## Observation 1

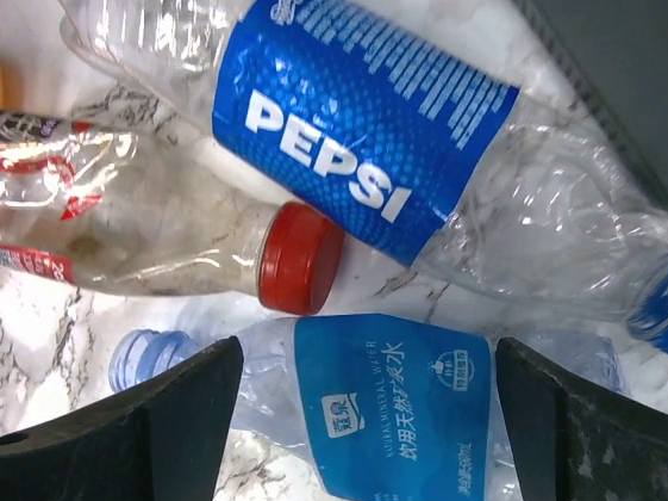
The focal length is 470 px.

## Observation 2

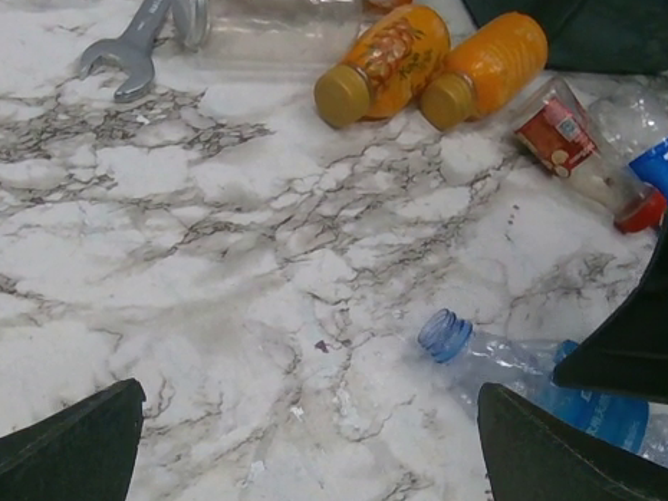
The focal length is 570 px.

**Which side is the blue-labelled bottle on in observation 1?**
right

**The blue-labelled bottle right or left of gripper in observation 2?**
right

